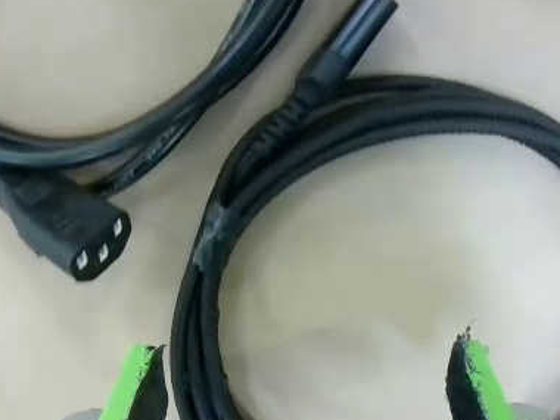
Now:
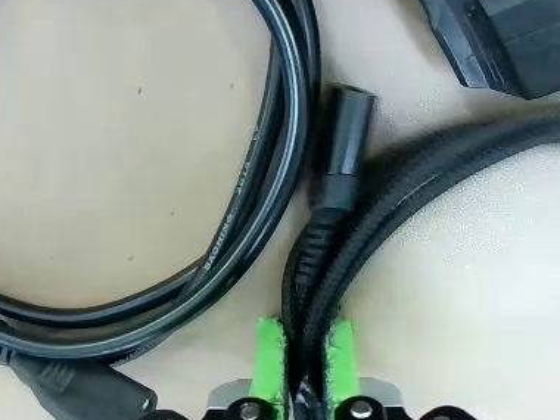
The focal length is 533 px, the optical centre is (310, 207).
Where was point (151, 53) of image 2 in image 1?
out of view
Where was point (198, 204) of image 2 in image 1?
[200, 36]
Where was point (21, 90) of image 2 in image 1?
out of view
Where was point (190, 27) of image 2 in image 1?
out of view
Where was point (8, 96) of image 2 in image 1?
out of view
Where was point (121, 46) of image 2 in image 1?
out of view
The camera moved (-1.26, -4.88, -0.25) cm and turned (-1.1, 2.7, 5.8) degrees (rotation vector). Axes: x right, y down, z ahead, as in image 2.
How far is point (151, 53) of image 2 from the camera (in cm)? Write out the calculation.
Same point in image 1: out of view, so can't triangulate
Estimated depth ≈ 13.8 cm
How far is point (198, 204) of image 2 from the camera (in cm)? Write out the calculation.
Same point in image 1: (200, 36)
Lens distortion: too large to triangulate
Estimated depth ≈ 15.0 cm
